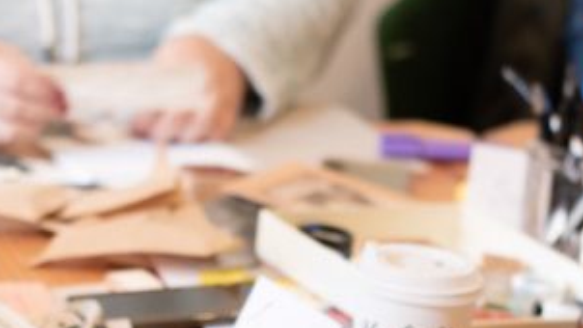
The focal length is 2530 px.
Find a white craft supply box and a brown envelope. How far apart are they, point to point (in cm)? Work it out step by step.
White craft supply box: at (454, 238), depth ≈ 195.9 cm
Brown envelope: at (139, 236), depth ≈ 192.8 cm
Difference across the image ≈ 24.3 cm
Depth difference = 195.9 - 192.8 = 3.1 cm
Distance = √(difference across the image² + depth difference²) = √(24.3² + 3.1²) = 24.5 cm
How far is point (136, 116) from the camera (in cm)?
234.3
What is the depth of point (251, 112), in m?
2.506
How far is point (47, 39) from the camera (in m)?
2.528
